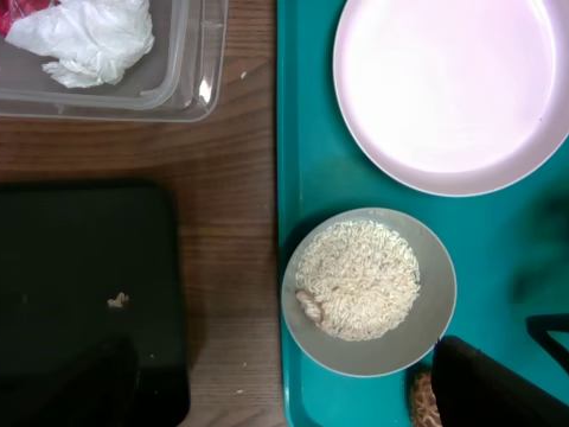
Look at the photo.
**Question:** From the camera, how far is pixel (20,326) in centimeters? Just the number.
**Answer:** 29.9

**Question:** pixel (534,145) or the red-and-white wrapper seen at (72,29) nearer to camera
**Answer:** red-and-white wrapper seen at (72,29)

**Question:** Quick one: depth of pixel (51,318) in centimeters? Just the number.
**Answer:** 29.9

**Question:** Report the depth value at pixel (506,144). I need it in centimeters. Just the number.
**Answer:** 29.3

**Question:** What depth would a depth sensor at the camera report for pixel (481,301) in centimeters? Just the number.
**Answer:** 31.5

**Question:** Pixel (198,23) is how far from the camera in centimeters? Just the number.
**Answer:** 27.7

